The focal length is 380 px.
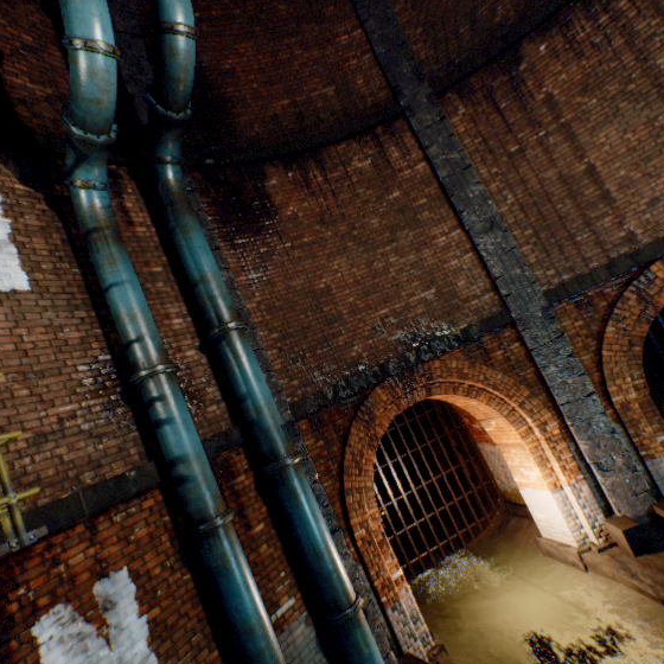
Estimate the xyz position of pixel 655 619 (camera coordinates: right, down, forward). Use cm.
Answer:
(467, 417, 552)

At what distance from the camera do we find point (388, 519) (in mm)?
9169

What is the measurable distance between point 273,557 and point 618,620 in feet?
17.5

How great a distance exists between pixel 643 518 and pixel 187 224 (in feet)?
30.6

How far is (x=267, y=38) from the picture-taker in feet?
27.2

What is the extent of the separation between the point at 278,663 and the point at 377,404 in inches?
156

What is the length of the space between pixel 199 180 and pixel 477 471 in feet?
31.1

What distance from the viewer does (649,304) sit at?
23.7 feet

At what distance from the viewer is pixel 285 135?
26.8 feet

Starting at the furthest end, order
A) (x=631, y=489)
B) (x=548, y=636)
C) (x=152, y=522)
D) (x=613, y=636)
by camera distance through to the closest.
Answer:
1. (x=631, y=489)
2. (x=548, y=636)
3. (x=613, y=636)
4. (x=152, y=522)

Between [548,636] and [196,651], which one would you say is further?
[548,636]

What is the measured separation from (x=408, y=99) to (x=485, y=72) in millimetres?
1612

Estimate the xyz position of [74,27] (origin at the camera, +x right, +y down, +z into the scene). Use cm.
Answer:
(-263, -308, 388)

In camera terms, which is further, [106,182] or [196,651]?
[106,182]

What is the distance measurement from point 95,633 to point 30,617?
0.65 metres

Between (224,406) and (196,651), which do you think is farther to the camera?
(224,406)

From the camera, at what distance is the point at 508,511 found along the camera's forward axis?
31.9 ft

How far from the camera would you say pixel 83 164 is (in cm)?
480

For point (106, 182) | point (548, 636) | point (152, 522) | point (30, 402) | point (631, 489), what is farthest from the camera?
point (631, 489)

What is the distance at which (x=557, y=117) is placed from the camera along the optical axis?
776 centimetres

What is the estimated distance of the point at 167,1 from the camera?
15.3 ft

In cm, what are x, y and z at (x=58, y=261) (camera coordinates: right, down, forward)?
(-365, -94, 496)

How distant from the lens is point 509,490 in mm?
9591
